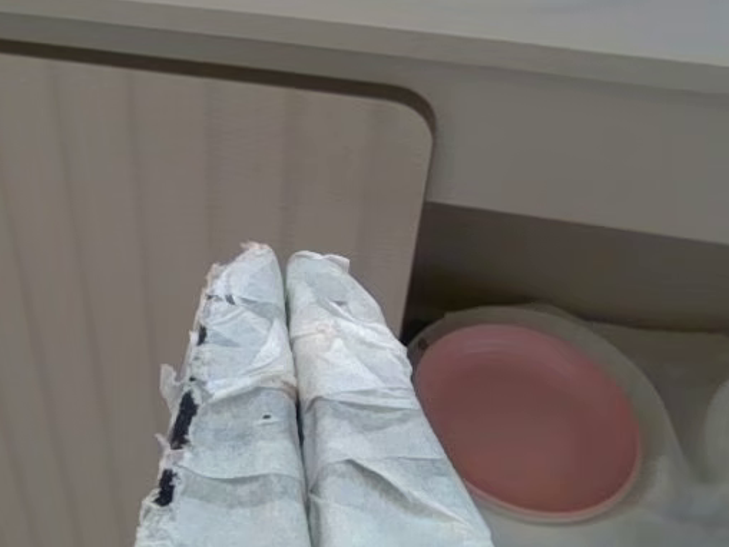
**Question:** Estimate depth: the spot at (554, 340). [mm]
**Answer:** 902mm.

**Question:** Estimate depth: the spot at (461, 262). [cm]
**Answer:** 103.5cm.

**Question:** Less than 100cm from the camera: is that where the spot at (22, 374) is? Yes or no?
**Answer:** Yes.

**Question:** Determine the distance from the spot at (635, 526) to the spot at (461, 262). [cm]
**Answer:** 34.7cm.

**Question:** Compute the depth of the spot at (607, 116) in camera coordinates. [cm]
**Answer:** 48.4cm.

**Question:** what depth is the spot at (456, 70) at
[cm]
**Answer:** 47.5cm.

